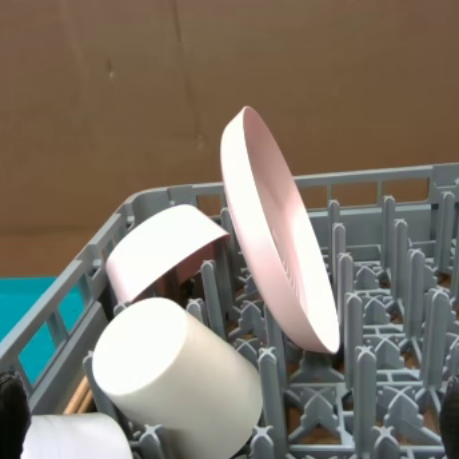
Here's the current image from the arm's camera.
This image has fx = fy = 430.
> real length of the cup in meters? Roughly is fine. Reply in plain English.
About 0.10 metres.
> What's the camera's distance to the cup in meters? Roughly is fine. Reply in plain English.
Its depth is about 0.21 metres.
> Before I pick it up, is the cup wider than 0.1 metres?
No.
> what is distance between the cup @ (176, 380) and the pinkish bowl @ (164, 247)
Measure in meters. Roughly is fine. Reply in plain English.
approx 0.15 metres
